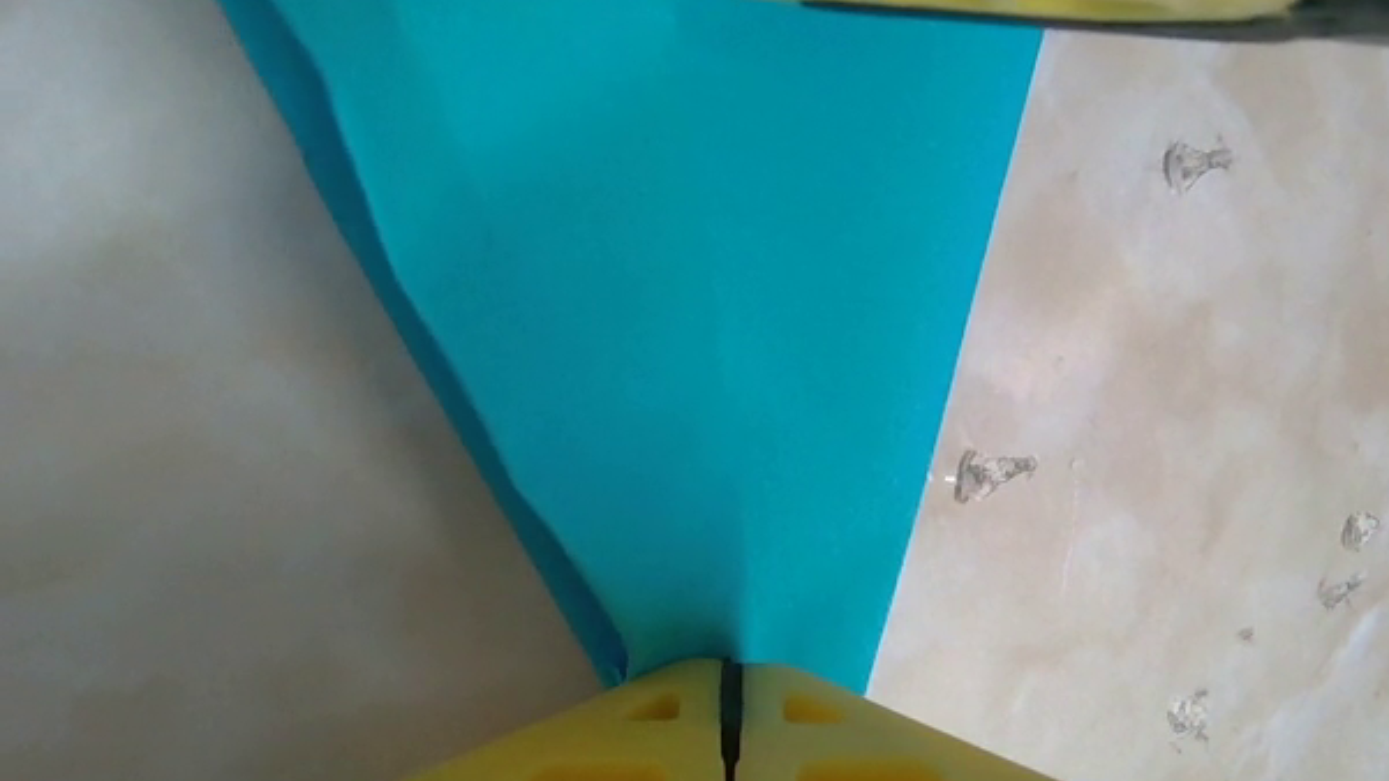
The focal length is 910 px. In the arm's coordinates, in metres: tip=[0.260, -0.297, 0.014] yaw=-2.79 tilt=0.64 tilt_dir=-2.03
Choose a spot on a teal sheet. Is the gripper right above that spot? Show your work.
Teal sheet: at (664, 232)
Spot straight below the gripper: (721, 703)
Gap right in the image ≈ -0.009 m
Gap up in the image ≈ 0.049 m
Image right, in the arm's axes = (cos(yaw), sin(yaw)) = (cos(-2.79), sin(-2.79)) = (-0.939, -0.344)
Image up, in the arm's axes = (-sin(yaw), cos(yaw)) = (0.344, -0.939)
Move = gap right × image right + gap up × image up = -0.009 × (-0.939, -0.344) + 0.049 × (0.344, -0.939) = (0.025, -0.043) m
Target = tip + move = (0.260, -0.297) + (0.025, -0.043) = (0.285, -0.340) m
Distance to move = √(0.025² + (-0.043)²) = 0.050 m
Lined up (within 0.02 m)? 0.050 ≥ 0.02, so no
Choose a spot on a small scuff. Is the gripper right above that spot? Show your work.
Small scuff: at (978, 474)
Spot straight below the gripper: (721, 703)
Gap right in the image ≈ 0.034 m
Gap up in the image ≈ 0.023 m
Image right, in the arm's axes = (cos(yaw), sin(yaw)) = (cos(-2.79), sin(-2.79)) = (-0.939, -0.344)
Image up, in the arm's axes = (-sin(yaw), cos(yaw)) = (0.344, -0.939)
Move = gap right × image right + gap up × image up = 0.034 × (-0.939, -0.344) + 0.023 × (0.344, -0.939) = (-0.024, -0.033) m
Target = tip + move = (0.260, -0.297) + (-0.024, -0.033) = (0.236, -0.330) m
Distance to move = √((-0.024)² + (-0.033)²) = 0.041 m
Lined up (within 0.02 m)? 0.041 ≥ 0.02, so no
